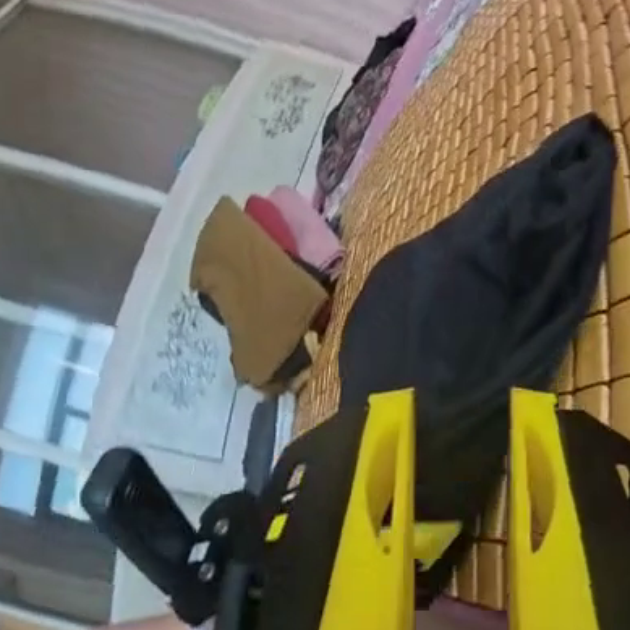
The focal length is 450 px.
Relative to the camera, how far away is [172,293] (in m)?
1.543

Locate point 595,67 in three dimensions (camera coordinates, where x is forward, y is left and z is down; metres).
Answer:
(0.274, -0.192, -0.198)

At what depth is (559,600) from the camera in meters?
0.052

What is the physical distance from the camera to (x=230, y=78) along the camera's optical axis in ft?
6.515

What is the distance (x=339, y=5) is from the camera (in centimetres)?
172.6

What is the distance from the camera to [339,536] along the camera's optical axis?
0.243ft

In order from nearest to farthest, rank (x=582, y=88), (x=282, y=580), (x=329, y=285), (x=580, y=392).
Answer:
(x=282, y=580) → (x=580, y=392) → (x=582, y=88) → (x=329, y=285)

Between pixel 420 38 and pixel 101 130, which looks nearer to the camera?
pixel 420 38

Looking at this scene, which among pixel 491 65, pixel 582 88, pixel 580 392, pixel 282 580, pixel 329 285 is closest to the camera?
pixel 282 580

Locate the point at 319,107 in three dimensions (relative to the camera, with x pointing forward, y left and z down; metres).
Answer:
(1.843, 0.019, -0.859)

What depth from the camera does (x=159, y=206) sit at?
5.674 ft

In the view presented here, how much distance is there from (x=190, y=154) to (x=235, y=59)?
2.060ft

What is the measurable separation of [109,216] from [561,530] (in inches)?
75.85

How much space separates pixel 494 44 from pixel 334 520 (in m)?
0.629

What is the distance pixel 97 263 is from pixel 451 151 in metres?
1.515

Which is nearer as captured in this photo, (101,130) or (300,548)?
(300,548)

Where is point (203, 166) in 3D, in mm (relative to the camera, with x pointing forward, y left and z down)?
(1733, 443, -564)

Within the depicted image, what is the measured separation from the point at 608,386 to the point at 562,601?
0.532 ft

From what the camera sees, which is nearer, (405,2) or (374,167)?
(374,167)

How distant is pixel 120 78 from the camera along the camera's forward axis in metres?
1.935

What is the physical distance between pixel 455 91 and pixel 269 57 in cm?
161.2

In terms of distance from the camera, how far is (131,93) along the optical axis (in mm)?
1921

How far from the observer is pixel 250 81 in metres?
1.871
